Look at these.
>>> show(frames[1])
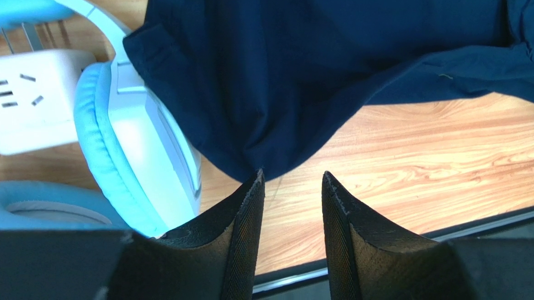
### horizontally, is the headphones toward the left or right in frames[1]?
left

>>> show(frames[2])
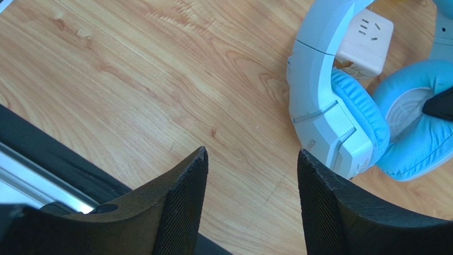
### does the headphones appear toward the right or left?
right

